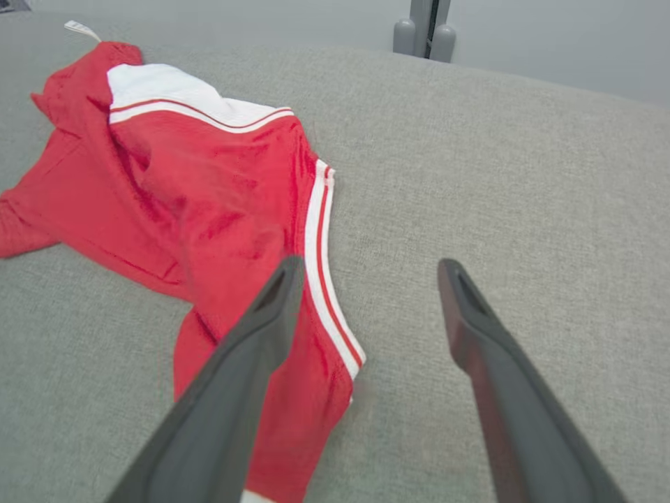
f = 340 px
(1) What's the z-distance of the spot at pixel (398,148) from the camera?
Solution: approx. 28.8 centimetres
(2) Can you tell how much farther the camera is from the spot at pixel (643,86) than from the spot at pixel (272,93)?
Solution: approx. 17.3 centimetres
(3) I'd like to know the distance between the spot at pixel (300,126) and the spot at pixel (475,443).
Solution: approx. 26.8 centimetres
